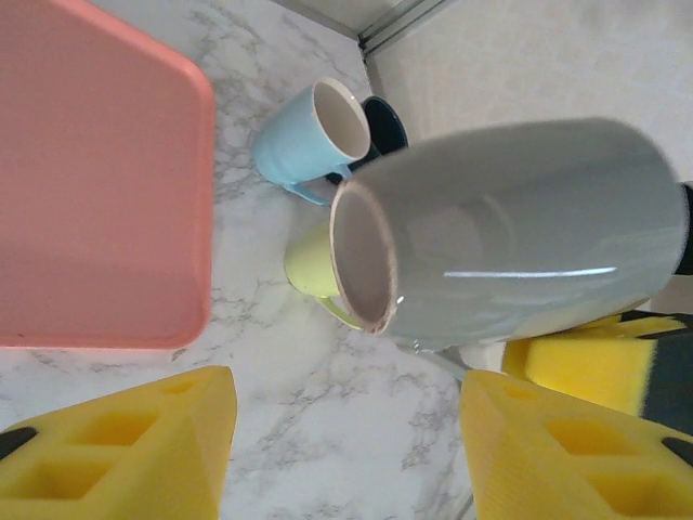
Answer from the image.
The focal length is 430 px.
Query: If the picture loses rows of pixels from its bottom, does the light blue mug near [318, 132] outlast the yellow-green mug near [309, 257]?
Result: yes
Query: To crop the light blue mug near [318, 132] out of the photo while keeping the yellow-green mug near [309, 257], which edge should you trim from: top or bottom?
Result: top
